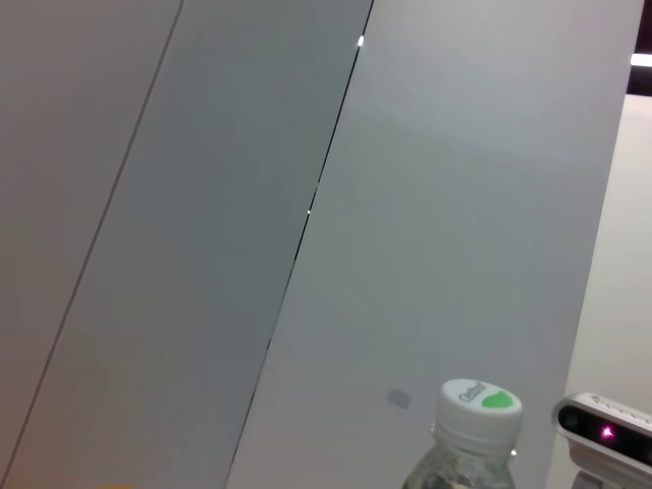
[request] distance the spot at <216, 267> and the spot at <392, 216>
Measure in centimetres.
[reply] Roughly 29.7 cm in a straight line.
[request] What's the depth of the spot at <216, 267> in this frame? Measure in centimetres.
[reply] Around 72.3 cm.
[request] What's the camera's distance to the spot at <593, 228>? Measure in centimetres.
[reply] It's 84.1 cm away.
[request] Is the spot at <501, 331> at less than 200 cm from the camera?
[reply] Yes
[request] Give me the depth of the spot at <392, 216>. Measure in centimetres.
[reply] 90.3 cm or so.
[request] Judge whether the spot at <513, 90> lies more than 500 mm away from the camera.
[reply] Yes
